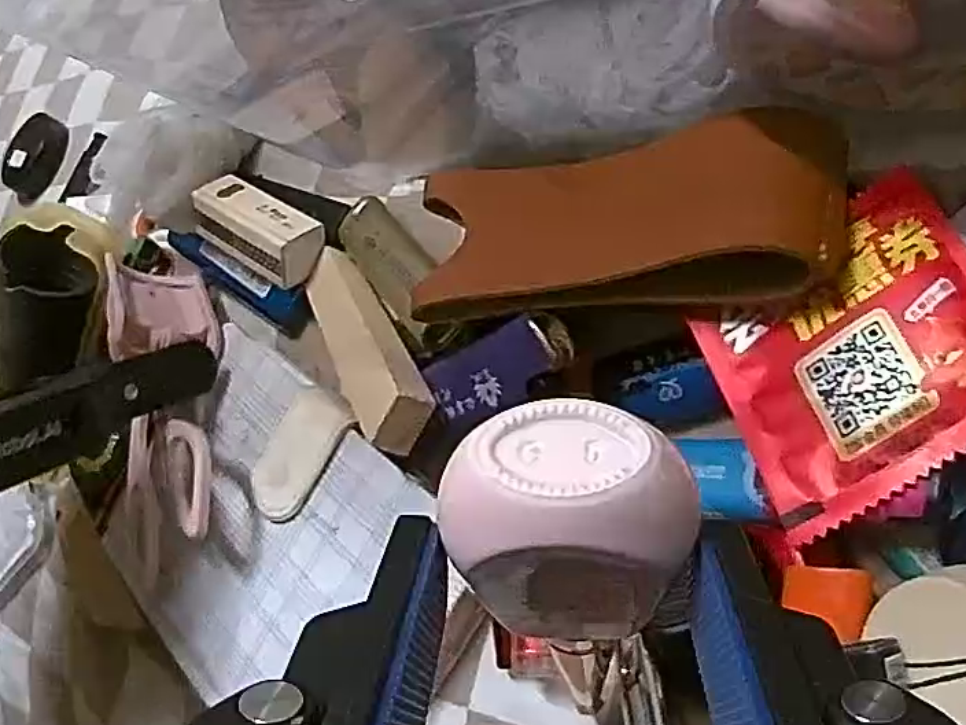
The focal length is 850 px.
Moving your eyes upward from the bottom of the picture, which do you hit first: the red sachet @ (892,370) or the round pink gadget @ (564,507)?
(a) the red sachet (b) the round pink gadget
(b) the round pink gadget
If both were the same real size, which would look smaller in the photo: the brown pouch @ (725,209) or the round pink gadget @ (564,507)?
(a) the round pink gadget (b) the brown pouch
(b) the brown pouch
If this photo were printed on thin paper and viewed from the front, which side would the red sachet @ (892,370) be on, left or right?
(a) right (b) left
(a) right
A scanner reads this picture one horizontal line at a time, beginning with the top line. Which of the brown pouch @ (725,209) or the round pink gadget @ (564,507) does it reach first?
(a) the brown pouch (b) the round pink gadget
(a) the brown pouch
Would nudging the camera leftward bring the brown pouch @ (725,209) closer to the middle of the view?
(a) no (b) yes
(a) no
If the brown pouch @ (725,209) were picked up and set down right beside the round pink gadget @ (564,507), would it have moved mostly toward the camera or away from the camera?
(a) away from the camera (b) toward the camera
(b) toward the camera
